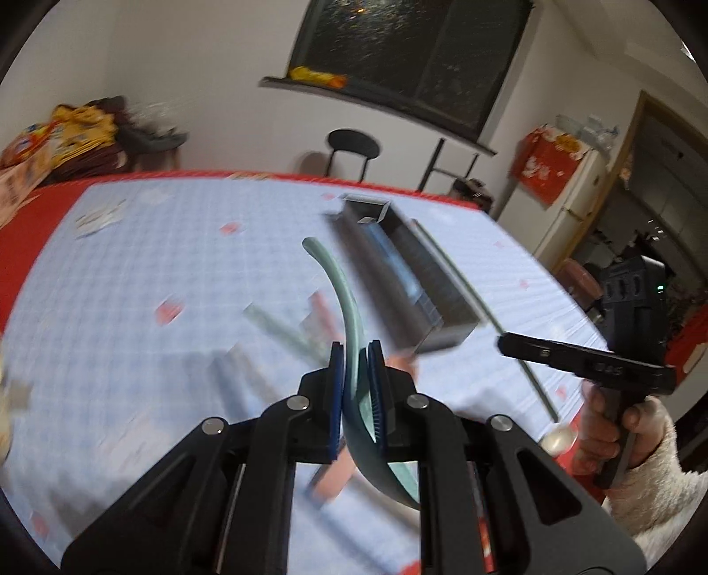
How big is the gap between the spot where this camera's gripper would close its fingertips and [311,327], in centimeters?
14.0

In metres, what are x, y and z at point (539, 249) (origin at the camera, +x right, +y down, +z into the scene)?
(1.306, -0.242, 1.595)

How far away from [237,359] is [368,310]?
155mm

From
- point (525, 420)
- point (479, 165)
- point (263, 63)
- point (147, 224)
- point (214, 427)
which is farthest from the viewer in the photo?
point (479, 165)

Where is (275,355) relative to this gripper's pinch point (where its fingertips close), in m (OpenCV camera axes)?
(-0.069, 0.029, 0.097)

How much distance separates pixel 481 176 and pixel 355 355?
2030 millimetres

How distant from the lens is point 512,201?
1778 millimetres

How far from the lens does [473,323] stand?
28.5 cm

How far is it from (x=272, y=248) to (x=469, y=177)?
1.779 m

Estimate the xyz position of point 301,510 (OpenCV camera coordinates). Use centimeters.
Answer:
(-3.6, 15.5, 13.6)

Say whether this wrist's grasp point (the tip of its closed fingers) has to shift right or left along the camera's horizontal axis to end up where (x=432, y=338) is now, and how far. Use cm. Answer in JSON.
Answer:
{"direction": "right", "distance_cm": 8.2}

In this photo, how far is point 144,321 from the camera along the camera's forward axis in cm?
19.8

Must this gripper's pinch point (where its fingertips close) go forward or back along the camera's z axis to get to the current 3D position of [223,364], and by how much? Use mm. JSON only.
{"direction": "forward", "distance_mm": 72}

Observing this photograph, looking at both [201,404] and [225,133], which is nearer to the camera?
[201,404]

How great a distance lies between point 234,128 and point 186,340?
3.697ft

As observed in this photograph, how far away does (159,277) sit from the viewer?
0.241 metres

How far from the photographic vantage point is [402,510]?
0.493 ft

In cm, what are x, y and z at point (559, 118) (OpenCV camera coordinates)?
(151.4, -121.9, 128.4)

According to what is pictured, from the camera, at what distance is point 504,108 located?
137.5cm

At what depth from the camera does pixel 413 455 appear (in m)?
0.062

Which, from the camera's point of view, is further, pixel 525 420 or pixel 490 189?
pixel 490 189

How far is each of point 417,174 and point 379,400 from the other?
166.7 centimetres

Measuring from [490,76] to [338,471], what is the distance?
84.20 inches

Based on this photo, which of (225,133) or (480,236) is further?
(225,133)

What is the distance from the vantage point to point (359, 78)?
1103mm

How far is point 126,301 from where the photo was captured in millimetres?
203

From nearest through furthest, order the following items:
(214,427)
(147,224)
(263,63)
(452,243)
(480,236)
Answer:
1. (214,427)
2. (147,224)
3. (452,243)
4. (480,236)
5. (263,63)
